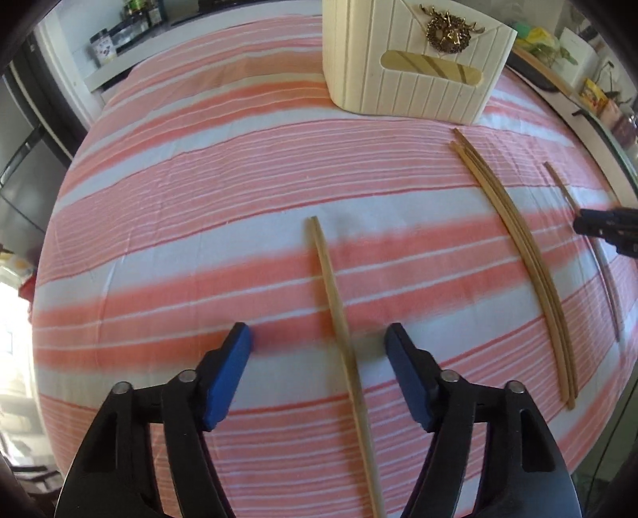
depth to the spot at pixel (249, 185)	0.152 m
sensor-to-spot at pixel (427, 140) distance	0.171 m
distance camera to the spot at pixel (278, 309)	0.123 m
